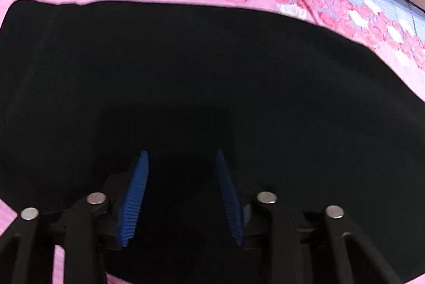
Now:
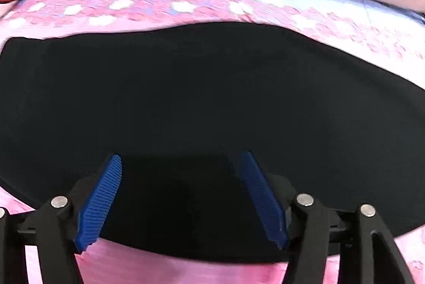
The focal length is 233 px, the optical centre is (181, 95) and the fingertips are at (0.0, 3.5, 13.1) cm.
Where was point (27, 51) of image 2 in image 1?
[39, 17]
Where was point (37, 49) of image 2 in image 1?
[50, 15]
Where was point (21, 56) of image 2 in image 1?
[31, 23]
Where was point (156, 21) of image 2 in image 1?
out of view
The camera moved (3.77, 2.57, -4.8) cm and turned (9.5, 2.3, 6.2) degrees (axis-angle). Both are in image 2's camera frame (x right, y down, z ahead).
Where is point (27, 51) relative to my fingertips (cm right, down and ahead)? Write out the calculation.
Same point in image 1: (39, 17)
Lens distortion: large, but it has little effect on this depth
With the camera's turn undone = (39, 17) rotated by (-9.5, -2.3, -6.2) degrees = (26, 72)
Parallax in y = 72 - 51 = 21 px
Pixels from centre = 72 - 95 = -23 px
Depth = (focal length * move down - pixels from centre * move ahead) / parallax = (233 * 2.57 - (-23) * (-4.8)) / 21 = (598.81 - 110.4) / 21 = 488.41 / 21 = 23.3 cm
Right of the camera: about -18.6 cm
Down from the camera: about -5.3 cm
From the fingertips = (right, down, depth) - fingertips = (-18.6, -5.3, 23.3) - (0.0, 3.5, 13.1) = (-18.6, -8.8, 10.2) cm
Would closing now pinch that exact spot? no
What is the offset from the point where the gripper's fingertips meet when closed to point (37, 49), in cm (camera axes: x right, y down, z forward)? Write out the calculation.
Same point in image 1: (50, 15)
Lens distortion: large, but it has little effect on this depth
With the camera's turn undone = (50, 15) rotated by (-9.5, -2.3, -6.2) degrees = (37, 69)
Parallax in y = 69 - 49 = 20 px
Pixels from centre = 69 - 95 = -26 px
Depth = (focal length * move down - pixels from centre * move ahead) / parallax = (233 * 2.57 - (-26) * (-4.8)) / 20 = (598.81 - 124.8) / 20 = 474.01 / 20 = 23.7 cm
Right of the camera: about -17.4 cm
Down from the camera: about -5.5 cm
From the fingertips = (right, down, depth) - fingertips = (-17.4, -5.5, 23.7) - (0.0, 3.5, 13.1) = (-17.4, -9.0, 10.6) cm
Would closing now pinch that exact spot? no
